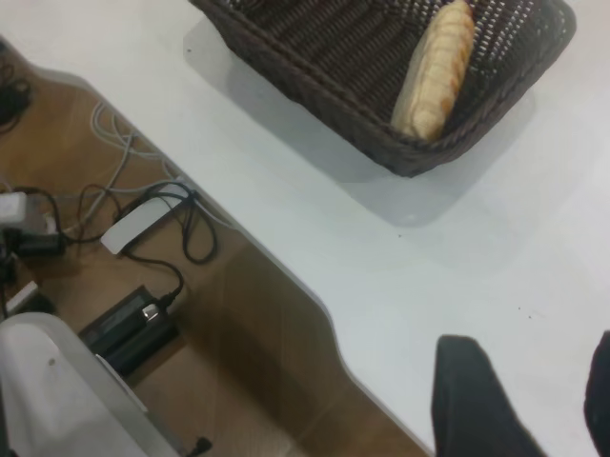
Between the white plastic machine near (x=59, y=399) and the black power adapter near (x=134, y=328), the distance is 57 cm.
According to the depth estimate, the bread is 44 cm from the camera.
